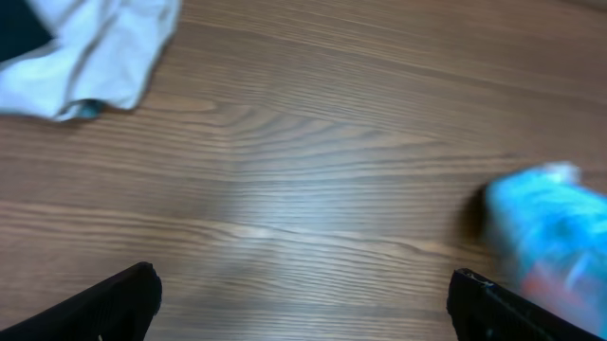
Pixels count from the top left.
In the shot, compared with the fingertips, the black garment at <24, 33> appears higher.
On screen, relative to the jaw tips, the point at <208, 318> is lower.
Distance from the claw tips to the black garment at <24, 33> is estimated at 10 inches.
